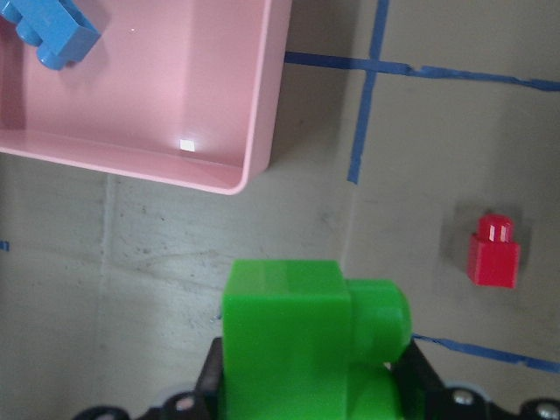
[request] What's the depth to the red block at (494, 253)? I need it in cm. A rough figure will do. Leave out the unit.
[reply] 33
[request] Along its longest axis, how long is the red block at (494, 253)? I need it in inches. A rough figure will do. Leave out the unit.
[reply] 2
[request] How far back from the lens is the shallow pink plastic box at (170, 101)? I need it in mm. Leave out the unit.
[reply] 399
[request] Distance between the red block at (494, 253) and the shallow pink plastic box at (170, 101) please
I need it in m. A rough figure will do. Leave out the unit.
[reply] 0.32
